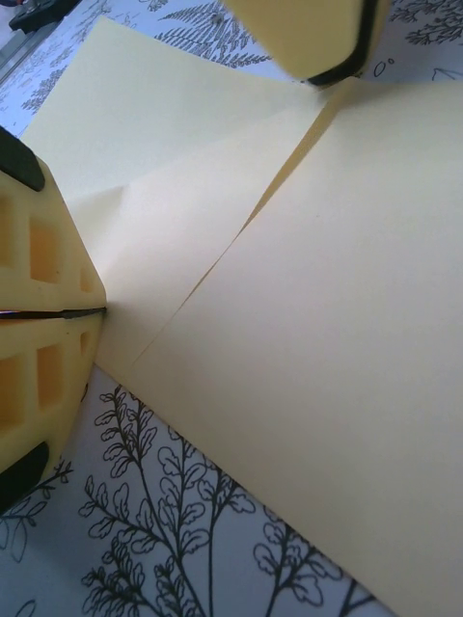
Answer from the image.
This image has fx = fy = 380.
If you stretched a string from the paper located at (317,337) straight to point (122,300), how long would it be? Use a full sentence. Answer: Taking depth into account, the paper located at (317,337) and point (122,300) are 4.8 cm apart.
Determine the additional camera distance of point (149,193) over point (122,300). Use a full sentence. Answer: The camera's distance to point (149,193) is greater than its distance to point (122,300) by 2.0 cm.
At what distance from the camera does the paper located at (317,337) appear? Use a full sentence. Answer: The distance between the lens and the paper located at (317,337) is 6.5 cm.
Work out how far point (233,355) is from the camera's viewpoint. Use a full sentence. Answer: Point (233,355) appears at a camera distance of 7.0 cm.
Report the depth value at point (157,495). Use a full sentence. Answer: Point (157,495) is at a depth of 6.2 cm.
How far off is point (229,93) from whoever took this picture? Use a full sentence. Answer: The depth of point (229,93) is 12.2 cm.
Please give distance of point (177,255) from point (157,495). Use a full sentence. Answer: Point (177,255) and point (157,495) sit about 5.2 cm from each other.
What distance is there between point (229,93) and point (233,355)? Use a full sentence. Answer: The Euclidean distance from point (229,93) to point (233,355) measures 9.5 cm.
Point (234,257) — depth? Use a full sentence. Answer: From the lens, point (234,257) is about 8.3 cm away.
